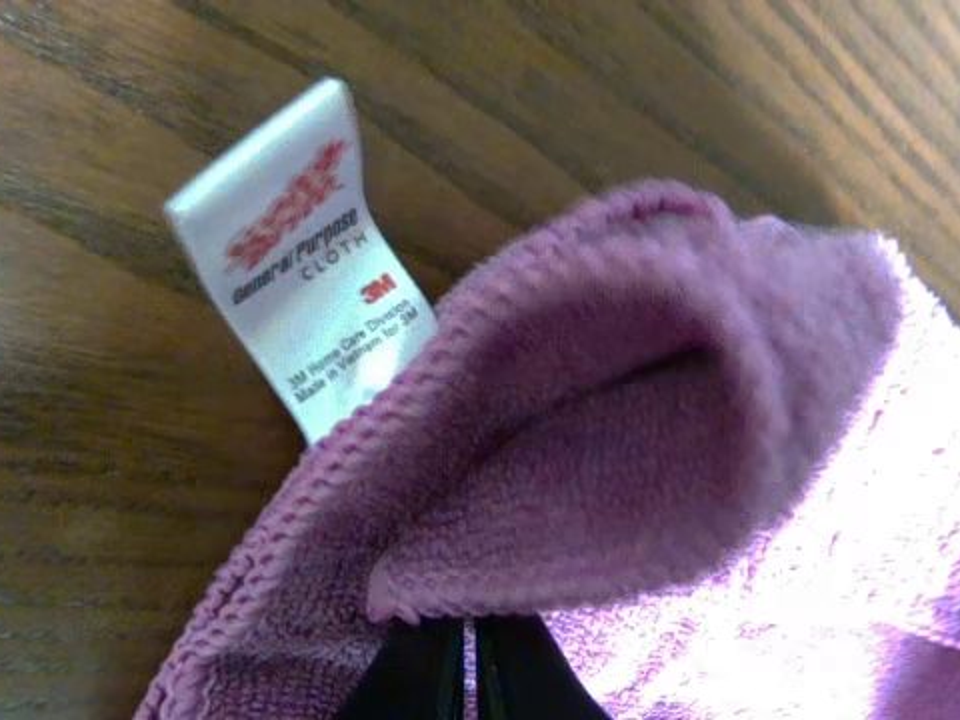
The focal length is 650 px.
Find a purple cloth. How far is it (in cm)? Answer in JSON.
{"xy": [699, 451], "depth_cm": 8.7}
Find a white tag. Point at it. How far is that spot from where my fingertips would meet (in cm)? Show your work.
Where the fingertips would meet: pixel (450, 591), depth ≈ 9.5 cm
White tag: pixel (313, 289), depth ≈ 7.5 cm
Forward = object depth - fingertip depth = 7.5 - 9.5 = -2.0 cm
Right of the fingertips ≈ -1.6 cm
Down from the fingertips ≈ -4.2 cm
Straight-line distance = sqrt(forward^2 + right^2 + down^2) = sqrt((-2.0)^2 + (-1.6)^2 + (-4.2)^2) = 4.9 cm
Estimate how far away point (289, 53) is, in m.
0.07
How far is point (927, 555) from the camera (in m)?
0.16
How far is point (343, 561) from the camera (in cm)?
7.9
